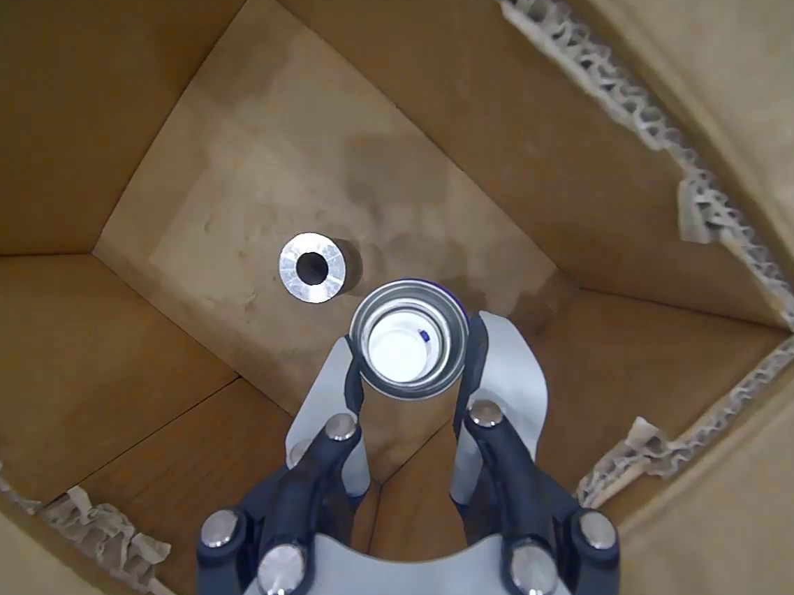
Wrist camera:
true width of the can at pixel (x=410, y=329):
0.039 meters
